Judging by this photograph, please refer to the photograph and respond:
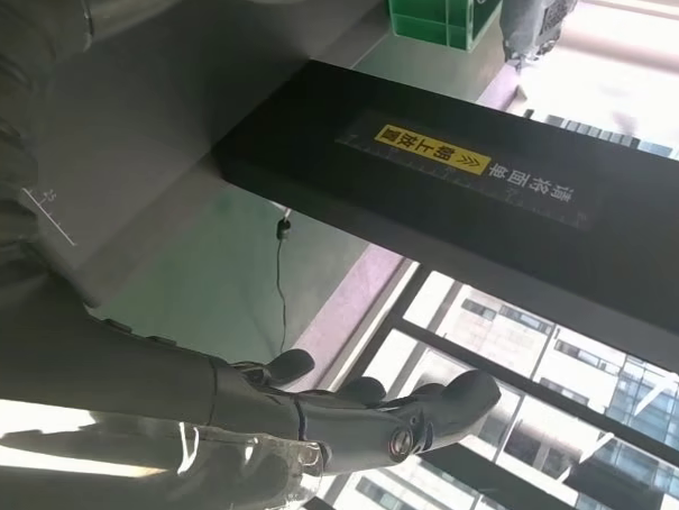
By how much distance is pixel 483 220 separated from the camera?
0.287 m

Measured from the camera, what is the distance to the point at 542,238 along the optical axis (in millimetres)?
273

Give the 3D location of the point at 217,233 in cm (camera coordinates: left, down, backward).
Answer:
(10.4, -1.9, -42.3)

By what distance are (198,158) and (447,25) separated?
1.009 feet

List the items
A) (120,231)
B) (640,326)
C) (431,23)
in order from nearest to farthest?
(640,326) → (120,231) → (431,23)

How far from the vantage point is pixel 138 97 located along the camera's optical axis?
0.304 metres

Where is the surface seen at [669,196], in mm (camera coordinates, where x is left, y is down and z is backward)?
(-193, -35, -271)

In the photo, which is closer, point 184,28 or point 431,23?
point 184,28

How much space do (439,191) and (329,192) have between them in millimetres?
73

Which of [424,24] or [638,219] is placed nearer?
[638,219]

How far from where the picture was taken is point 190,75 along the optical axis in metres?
0.329

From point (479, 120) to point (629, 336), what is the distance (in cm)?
17.7

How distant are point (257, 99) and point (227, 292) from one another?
0.184 meters

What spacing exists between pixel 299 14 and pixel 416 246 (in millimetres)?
225

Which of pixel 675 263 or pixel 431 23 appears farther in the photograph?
pixel 431 23

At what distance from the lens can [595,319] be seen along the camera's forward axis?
0.250 meters

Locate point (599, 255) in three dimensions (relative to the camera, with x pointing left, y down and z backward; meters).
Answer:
(-0.143, 0.000, -0.257)

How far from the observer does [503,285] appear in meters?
0.277

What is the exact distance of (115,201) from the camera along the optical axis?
0.318 metres

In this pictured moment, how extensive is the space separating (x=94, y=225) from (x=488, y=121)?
10.65 inches

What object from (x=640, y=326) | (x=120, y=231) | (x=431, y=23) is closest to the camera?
(x=640, y=326)

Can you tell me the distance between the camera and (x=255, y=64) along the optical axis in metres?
0.373

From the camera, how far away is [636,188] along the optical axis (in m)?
0.279
